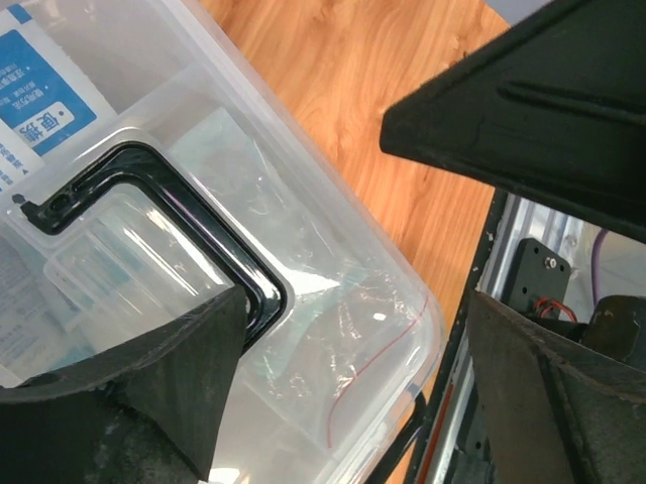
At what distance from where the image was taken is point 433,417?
13.76 inches

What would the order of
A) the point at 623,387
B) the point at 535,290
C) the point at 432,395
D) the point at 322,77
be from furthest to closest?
the point at 535,290 > the point at 432,395 > the point at 322,77 > the point at 623,387

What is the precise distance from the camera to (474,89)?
104 millimetres

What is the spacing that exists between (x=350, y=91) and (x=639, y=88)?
257mm

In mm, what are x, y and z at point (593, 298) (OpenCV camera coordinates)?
(279, 59, 427)

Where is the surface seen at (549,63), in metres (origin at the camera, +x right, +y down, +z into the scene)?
(0.051, -0.040, 0.094)

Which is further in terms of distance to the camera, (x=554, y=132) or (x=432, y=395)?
(x=432, y=395)

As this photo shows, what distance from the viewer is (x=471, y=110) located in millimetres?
106

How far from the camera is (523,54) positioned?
0.096 metres

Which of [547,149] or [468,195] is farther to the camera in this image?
[468,195]

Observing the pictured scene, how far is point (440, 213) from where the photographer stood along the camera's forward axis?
356 mm

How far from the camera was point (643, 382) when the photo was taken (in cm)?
7.1

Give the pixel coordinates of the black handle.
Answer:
(189, 210)

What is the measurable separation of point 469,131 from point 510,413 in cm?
6.9

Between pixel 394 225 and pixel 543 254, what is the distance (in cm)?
16.7

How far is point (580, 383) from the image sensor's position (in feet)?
0.229

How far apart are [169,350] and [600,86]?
0.352 ft

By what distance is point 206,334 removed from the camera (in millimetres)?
108
